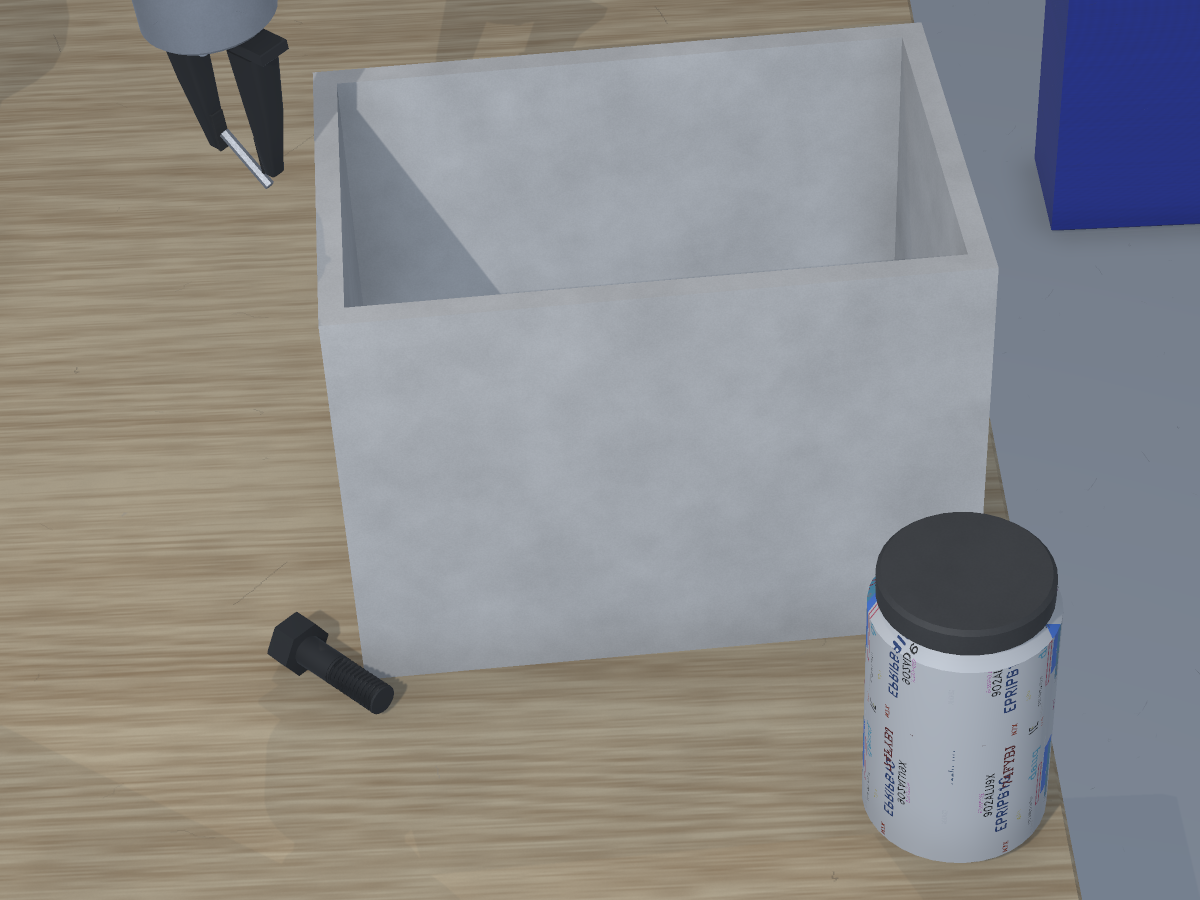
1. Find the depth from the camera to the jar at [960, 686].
About 123 cm.
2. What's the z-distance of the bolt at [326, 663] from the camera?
About 139 cm.
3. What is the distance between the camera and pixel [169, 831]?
About 134 cm.
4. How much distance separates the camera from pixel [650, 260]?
About 150 cm.
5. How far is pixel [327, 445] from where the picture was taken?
About 154 cm.
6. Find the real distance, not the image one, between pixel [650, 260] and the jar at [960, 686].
About 36 cm.
